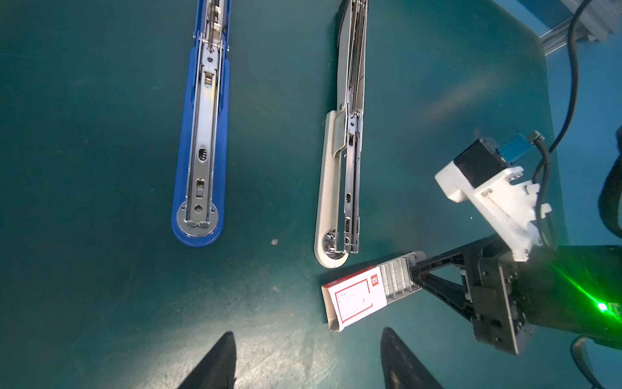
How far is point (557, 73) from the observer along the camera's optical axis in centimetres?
49.0

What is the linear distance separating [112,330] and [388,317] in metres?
0.24

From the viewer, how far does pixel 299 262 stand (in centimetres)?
20.3

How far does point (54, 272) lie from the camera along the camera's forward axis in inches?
5.35

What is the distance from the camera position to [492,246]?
17.9 centimetres

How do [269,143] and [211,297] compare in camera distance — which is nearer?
[211,297]

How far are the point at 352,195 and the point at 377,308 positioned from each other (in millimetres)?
113

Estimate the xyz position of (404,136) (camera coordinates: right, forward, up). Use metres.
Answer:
(0.124, 0.279, 0.083)

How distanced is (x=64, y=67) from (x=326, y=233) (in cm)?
22.6

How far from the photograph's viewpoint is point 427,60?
0.32 m

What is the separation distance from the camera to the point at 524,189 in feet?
0.55

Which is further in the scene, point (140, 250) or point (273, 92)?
point (273, 92)

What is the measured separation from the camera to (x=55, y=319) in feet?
0.44

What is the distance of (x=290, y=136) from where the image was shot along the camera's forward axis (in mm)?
213

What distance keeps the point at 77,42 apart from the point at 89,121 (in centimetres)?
5.4

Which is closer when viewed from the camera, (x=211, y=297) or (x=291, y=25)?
(x=211, y=297)

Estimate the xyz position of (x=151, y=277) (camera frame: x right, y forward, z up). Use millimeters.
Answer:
(-112, 156, -48)
